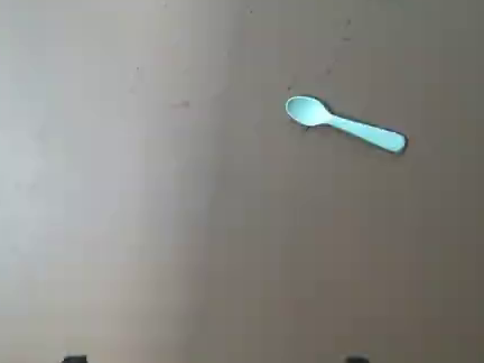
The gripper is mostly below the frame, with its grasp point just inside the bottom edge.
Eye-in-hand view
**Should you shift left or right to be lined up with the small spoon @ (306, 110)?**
right

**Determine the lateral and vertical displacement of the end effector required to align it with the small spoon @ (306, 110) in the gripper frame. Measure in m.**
right 0.083 meters and up 0.133 meters

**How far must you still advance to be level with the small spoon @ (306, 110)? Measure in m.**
0.398 meters

